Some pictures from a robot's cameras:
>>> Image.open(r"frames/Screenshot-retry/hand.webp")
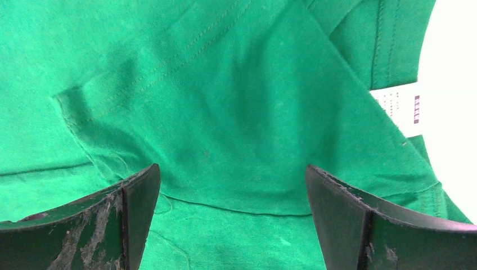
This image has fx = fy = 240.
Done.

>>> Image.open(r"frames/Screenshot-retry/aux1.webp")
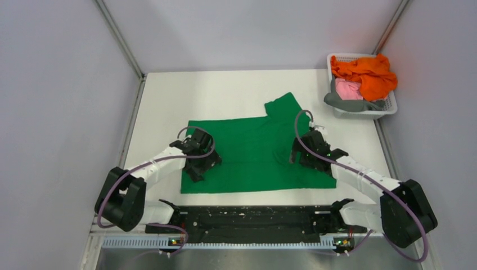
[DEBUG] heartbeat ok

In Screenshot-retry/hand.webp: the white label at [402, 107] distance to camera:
13.9 centimeters.
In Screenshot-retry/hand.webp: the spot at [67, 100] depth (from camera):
16.7 centimeters.
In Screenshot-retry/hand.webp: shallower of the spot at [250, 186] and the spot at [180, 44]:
The spot at [180, 44].
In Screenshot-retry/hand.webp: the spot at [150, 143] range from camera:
16.9 centimeters.
